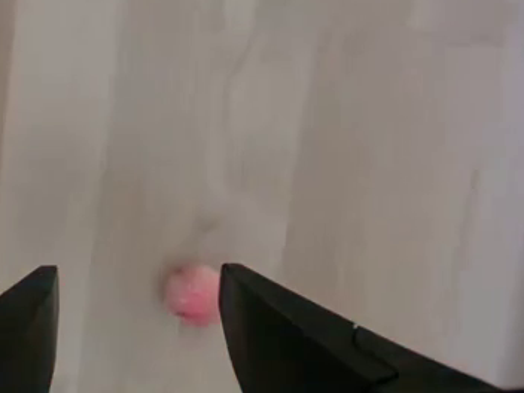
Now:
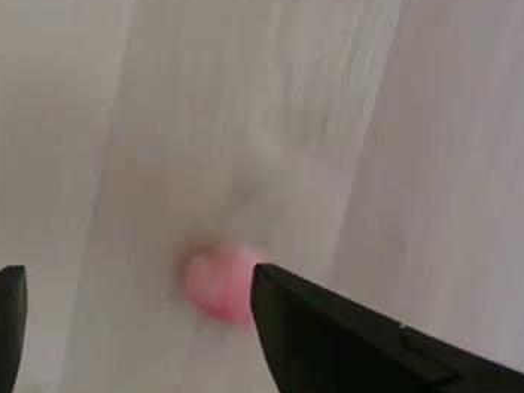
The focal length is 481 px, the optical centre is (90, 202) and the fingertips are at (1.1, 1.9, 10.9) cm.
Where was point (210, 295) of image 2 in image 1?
[184, 303]
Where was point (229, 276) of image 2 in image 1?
[199, 288]
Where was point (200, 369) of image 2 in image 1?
[182, 362]
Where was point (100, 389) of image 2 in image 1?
[108, 382]
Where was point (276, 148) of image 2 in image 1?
[225, 191]
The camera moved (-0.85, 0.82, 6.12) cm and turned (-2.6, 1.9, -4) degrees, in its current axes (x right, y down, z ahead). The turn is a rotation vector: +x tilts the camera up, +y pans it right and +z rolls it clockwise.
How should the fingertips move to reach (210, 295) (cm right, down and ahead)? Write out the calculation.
Same point in image 1: (184, 303)
Lens distortion: small
With the camera's turn undone = (184, 303) rotated by (2.6, -1.9, 4) degrees = (160, 286)
Shift in x = 160 − 210 = -50 px
Pixels from centre = 160 − 90 = 70 px
Depth = (focal length × move right − pixels from centre × move ahead) ÷ shift = (481 × (-0.85) − 70 × 6.12) ÷ (-50) = (-408.85 − 428.4) ÷ (-50) = -837.25 ÷ (-50) = 16.7 cm
Right of the camera = (x − centre x) × depth ÷ focal length = (210 − 90) × 16.7 ÷ 481 = 4.2 cm
Down from the camera = (y − centre y) × depth ÷ focal length = (295 − 202) × 16.7 ÷ 481 = 3.2 cm
From the fingertips = (right, down, depth) − fingertips = (4.2, 3.2, 16.7) − (1.1, 1.9, 10.9) = (3.1, 1.3, 5.8) cm
Is that point where the fingertips would close? no
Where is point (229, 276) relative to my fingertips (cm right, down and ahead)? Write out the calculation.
Same point in image 1: (199, 288)
Lens distortion: small
With the camera's turn undone = (199, 288) rotated by (2.6, -1.9, 4) degrees = (176, 272)
Shift in x = 176 − 229 = -53 px
Pixels from centre = 176 − 90 = 86 px
Depth = (focal length × move right − pixels from centre × move ahead) ÷ shift = (481 × (-0.85) − 86 × 6.12) ÷ (-53) = (-408.85 − 526.32) ÷ (-53) = -935.17 ÷ (-53) = 17.6 cm
Right of the camera = (x − centre x) × depth ÷ focal length = (229 − 90) × 17.6 ÷ 481 = 5.1 cm
Down from the camera = (y − centre y) × depth ÷ focal length = (276 − 202) × 17.6 ÷ 481 = 2.7 cm
From the fingertips = (right, down, depth) − fingertips = (5.1, 2.7, 17.6) − (1.1, 1.9, 10.9) = (4.0, 0.8, 6.7) cm
Is that point where the fingertips would close? no
